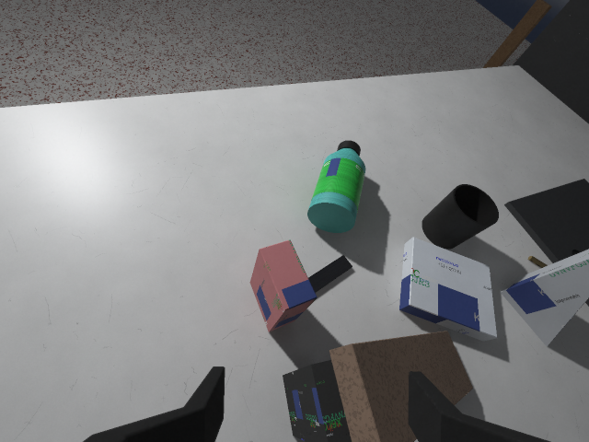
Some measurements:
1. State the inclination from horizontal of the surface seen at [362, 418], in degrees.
55 deg
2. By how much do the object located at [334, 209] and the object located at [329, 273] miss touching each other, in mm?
26 mm
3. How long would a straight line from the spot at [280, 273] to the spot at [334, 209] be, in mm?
113 mm
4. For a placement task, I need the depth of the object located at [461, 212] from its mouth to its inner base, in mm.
58 mm
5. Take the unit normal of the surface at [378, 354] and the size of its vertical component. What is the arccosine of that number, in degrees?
35 deg
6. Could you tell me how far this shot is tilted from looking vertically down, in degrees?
34 deg
